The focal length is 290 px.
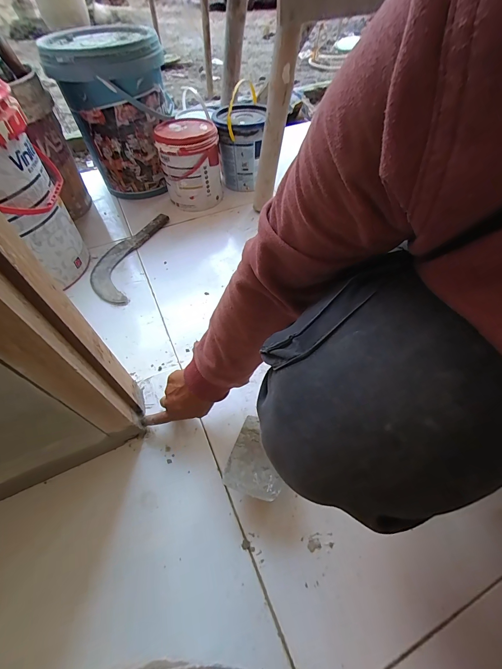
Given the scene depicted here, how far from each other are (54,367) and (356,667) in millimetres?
485

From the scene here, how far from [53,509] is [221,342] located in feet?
1.241

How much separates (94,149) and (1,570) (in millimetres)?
986

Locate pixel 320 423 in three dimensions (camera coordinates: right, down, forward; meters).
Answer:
(0.040, 0.051, 0.164)

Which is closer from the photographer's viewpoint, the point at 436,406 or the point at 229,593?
the point at 436,406

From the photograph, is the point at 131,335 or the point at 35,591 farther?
the point at 131,335

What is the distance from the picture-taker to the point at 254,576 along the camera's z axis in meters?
0.386

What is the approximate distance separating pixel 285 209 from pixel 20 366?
0.941ft

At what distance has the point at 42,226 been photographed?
622 mm

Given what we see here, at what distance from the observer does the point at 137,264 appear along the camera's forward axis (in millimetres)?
768

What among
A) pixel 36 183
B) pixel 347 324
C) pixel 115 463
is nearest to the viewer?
pixel 347 324

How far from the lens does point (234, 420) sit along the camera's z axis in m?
0.505

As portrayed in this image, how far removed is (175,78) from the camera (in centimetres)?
208.4

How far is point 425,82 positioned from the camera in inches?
4.62

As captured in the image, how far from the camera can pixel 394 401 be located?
0.162 metres

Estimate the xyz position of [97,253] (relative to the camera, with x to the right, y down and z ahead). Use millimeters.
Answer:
(-429, -227, 805)

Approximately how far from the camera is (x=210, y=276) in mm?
744

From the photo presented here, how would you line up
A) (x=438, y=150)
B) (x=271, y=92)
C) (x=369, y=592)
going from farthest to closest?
(x=271, y=92) → (x=369, y=592) → (x=438, y=150)

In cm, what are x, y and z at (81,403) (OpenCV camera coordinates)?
(-21.3, 8.7, 36.3)

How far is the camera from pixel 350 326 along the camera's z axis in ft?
0.626

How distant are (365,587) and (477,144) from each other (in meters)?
0.482

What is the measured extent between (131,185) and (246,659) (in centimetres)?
110.3

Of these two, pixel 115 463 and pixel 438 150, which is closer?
pixel 438 150
